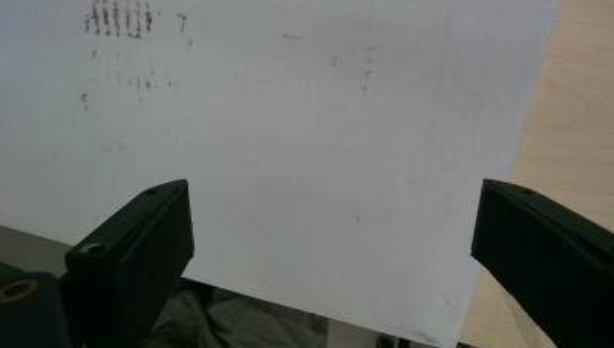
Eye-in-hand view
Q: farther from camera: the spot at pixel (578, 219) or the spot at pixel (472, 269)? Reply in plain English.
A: My answer is the spot at pixel (472, 269).
